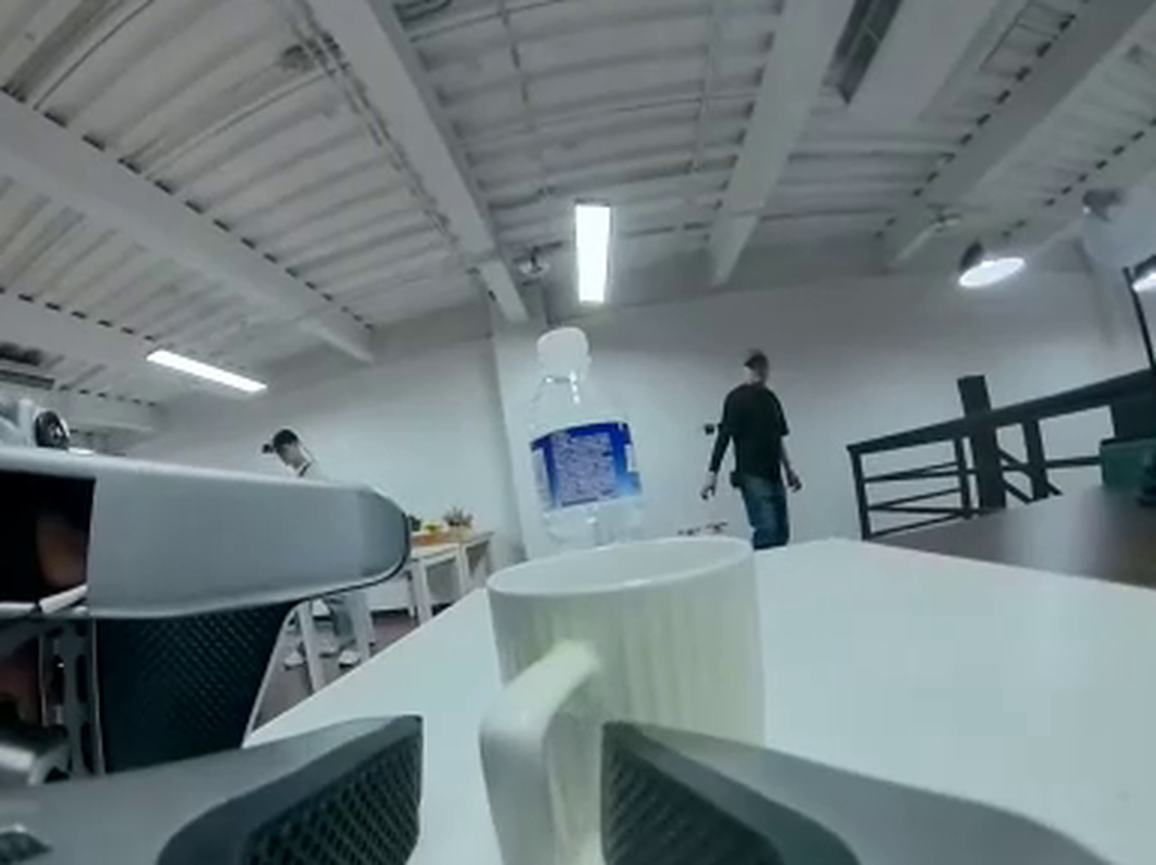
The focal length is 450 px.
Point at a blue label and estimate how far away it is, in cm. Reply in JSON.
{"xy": [587, 467], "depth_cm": 25.3}
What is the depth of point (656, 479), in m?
3.81
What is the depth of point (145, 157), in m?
1.59
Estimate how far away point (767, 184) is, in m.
2.28
